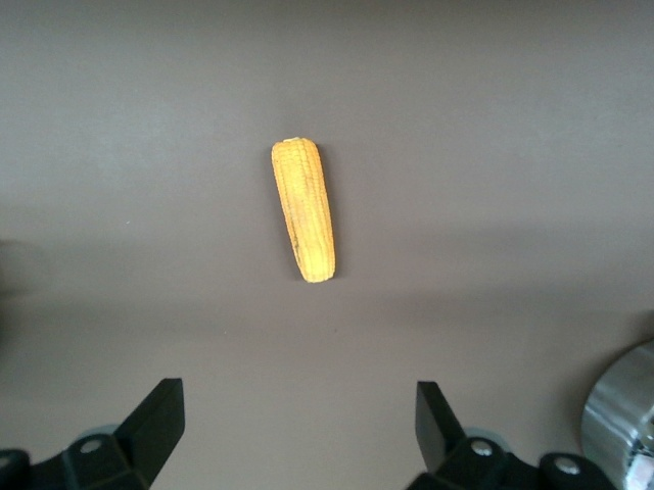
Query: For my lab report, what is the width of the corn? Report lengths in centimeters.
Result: 4.6
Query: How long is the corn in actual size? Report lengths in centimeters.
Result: 15.3
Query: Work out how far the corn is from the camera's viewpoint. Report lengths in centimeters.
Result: 39.7
